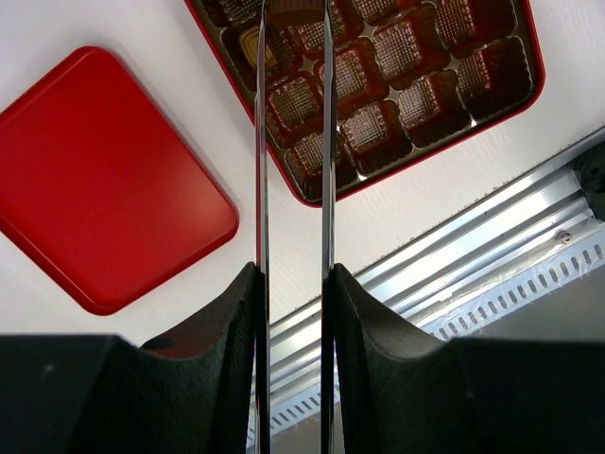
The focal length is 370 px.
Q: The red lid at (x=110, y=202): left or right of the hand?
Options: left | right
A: left
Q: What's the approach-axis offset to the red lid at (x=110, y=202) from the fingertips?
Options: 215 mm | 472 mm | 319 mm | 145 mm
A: 145 mm
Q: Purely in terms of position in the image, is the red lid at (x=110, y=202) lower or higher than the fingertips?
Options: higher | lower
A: higher
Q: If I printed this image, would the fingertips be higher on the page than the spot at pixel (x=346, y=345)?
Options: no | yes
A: yes
